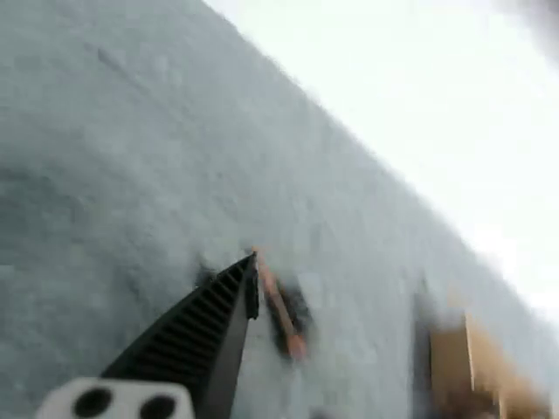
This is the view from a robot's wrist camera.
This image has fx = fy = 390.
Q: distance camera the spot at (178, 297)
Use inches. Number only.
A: 9.0
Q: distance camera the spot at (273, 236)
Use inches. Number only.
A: 12.0
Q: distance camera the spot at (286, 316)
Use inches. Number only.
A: 10.5
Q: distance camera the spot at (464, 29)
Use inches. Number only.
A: 15.8
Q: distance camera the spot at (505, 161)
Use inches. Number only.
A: 19.8
